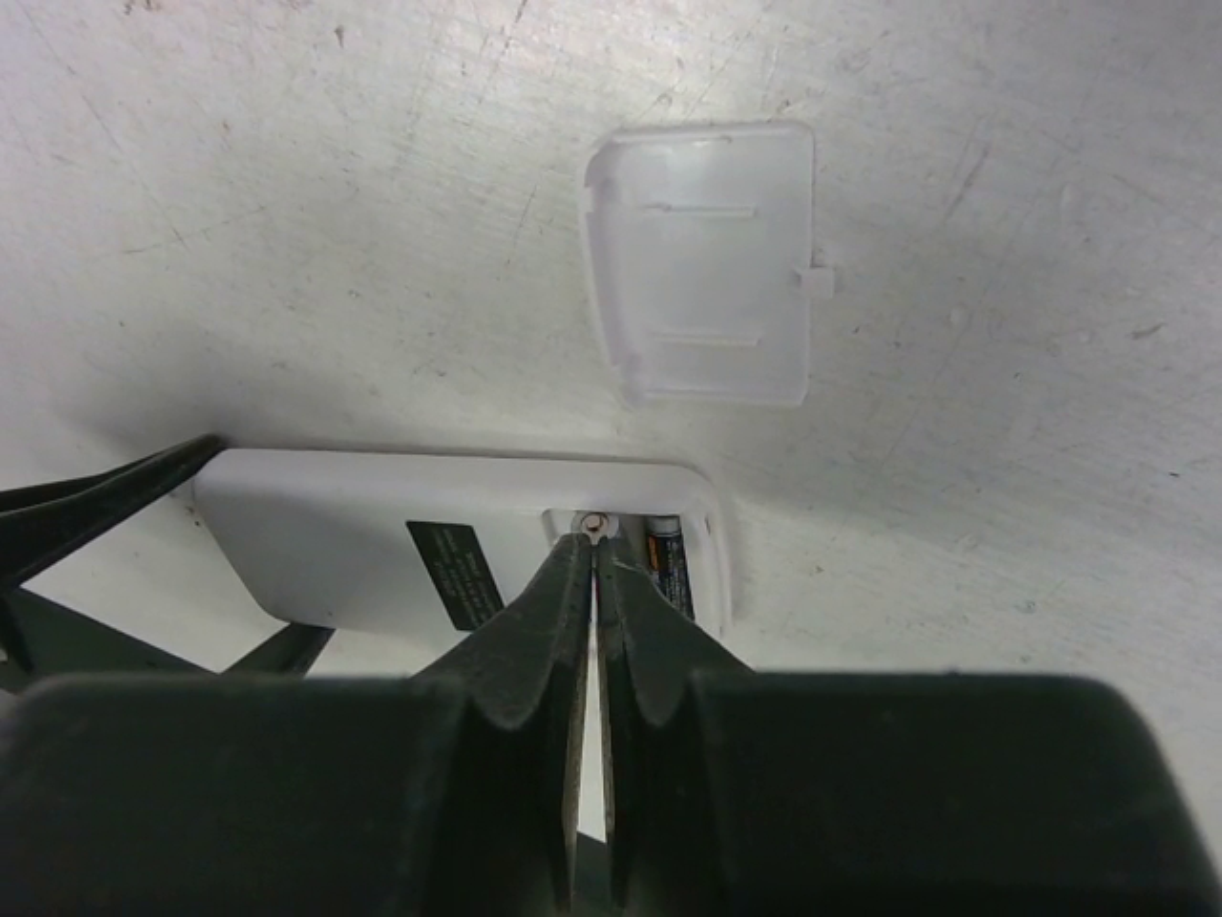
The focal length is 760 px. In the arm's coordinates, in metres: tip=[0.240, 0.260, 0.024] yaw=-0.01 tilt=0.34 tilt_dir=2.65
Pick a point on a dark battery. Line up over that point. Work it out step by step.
Dark battery: at (663, 533)
Where the gripper would land: (608, 513)
Error right in the picture ≈ 0.012 m
Error up in the picture ≈ -0.003 m
Picture right, in the arm's axes = (cos(yaw), sin(yaw)) = (cos(-0.01), sin(-0.01)) = (1.000, -0.010)
Picture up, in the arm's axes = (-sin(yaw), cos(yaw)) = (0.010, 1.000)
Move = error right × picture right + error up × picture up = 0.012 × (1.000, -0.010) + (-0.003) × (0.010, 1.000) = (0.012, -0.003) m
Target = tip + move = (0.240, 0.260) + (0.012, -0.003) = (0.252, 0.257) m
Distance to move = √(0.012² + (-0.003)²) = 0.012 m
Lined up before moving (within 0.02 m)? 0.012 < 0.02, so yes
